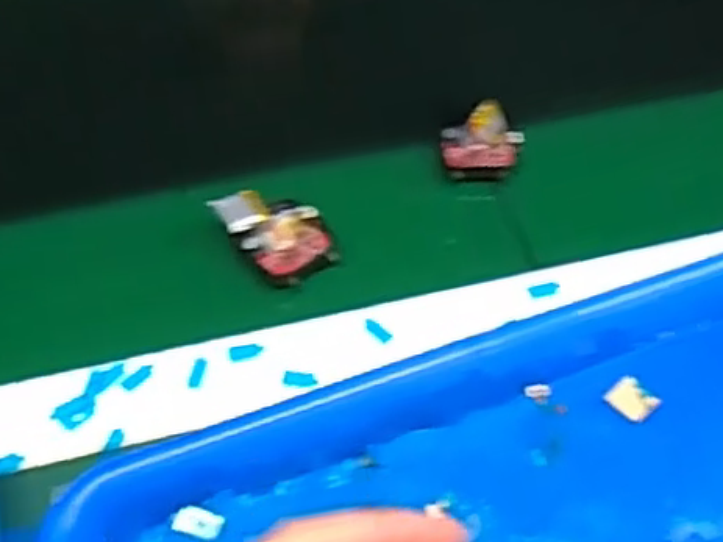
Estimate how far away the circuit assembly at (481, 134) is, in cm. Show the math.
Edges: (439, 141), (524, 141)
True size: about 4.3 cm
Size in the image = 524 - 439 = 85 px
Focal length: about 950 px
Depth = focal length * true size / size in the image = 950 * 4.3 / 85 = 48.1 cm
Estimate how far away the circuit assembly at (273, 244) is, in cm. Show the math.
Edges: (240, 190), (300, 280)
True size: about 5.0 cm
Size in the image = sqrt((300 - 240)^2 + (280 - 190)^2) = 108 px
Depth = focal length * true size / size in the image = 950 * 5.0 / 108 = 44.0 cm
